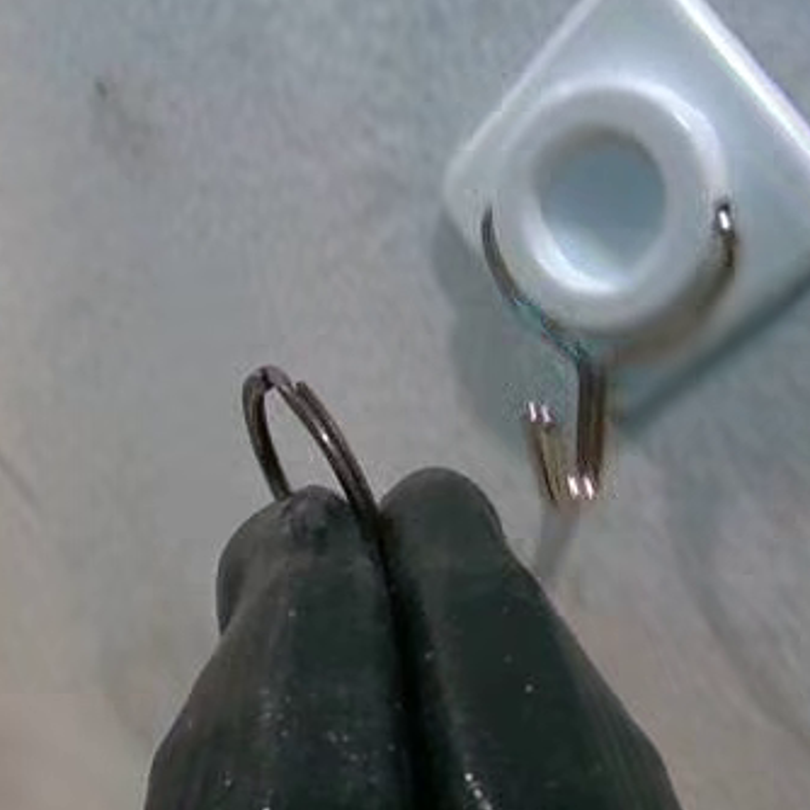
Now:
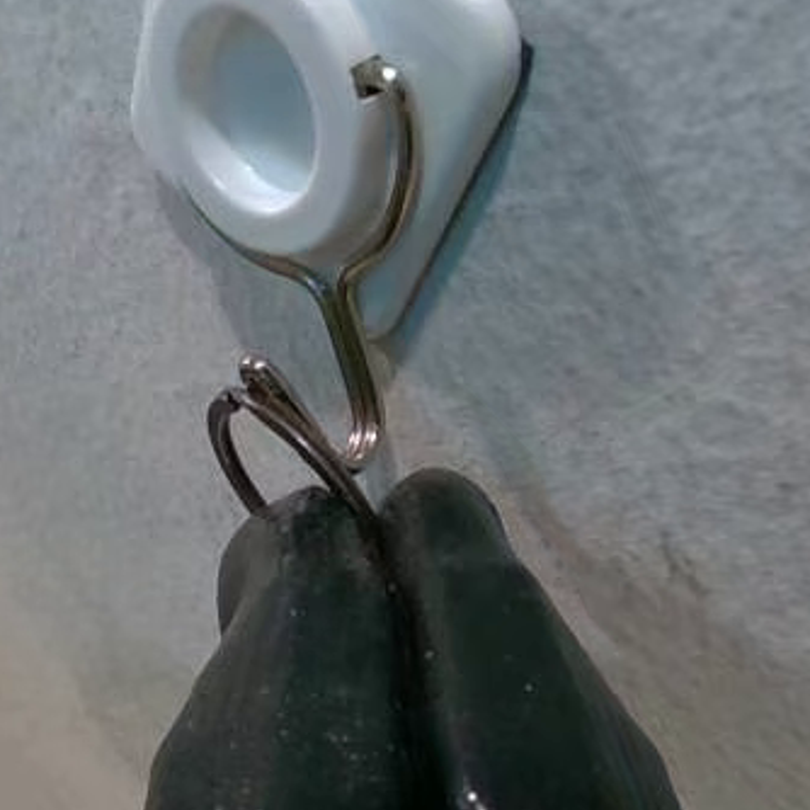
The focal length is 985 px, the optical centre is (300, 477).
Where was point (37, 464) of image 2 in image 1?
[160, 435]
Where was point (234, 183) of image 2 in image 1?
[549, 260]
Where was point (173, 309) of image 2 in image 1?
[398, 336]
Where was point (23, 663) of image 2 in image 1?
[37, 615]
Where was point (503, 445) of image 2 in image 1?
[701, 519]
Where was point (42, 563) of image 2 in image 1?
[115, 526]
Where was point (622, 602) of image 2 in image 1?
[761, 667]
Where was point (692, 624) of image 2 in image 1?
out of view
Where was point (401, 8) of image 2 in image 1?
[768, 172]
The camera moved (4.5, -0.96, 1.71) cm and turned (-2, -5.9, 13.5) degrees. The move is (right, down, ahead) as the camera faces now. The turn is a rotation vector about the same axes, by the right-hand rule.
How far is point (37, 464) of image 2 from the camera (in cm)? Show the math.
Match in image 1: (160, 435)
Lens distortion: small
With the camera's turn undone = (160, 435) rotated by (2, 5.9, -13.5) degrees = (251, 423)
Shift in x = 251 - 37 = 214 px
Pixels from centre = 251 - 300 = -49 px
Depth = (focal length * move right - pixels from centre * move ahead) / shift = (985 * 4.5 - (-49) * 1.71) / 214 = (4432.5 - (-83.79)) / 214 = 4516.29 / 214 = 21.1 cm
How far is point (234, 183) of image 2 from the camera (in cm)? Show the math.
Match in image 1: (549, 260)
Lens distortion: small
With the camera's turn undone = (549, 260) rotated by (2, 5.9, -13.5) degrees = (597, 150)
Shift in x = 597 - 234 = 363 px
Pixels from centre = 597 - 300 = 297 px
Depth = (focal length * move right - pixels from centre * move ahead) / shift = (985 * 4.5 - 297 * 1.71) / 363 = (4432.5 - 507.87) / 363 = 3924.63 / 363 = 10.8 cm
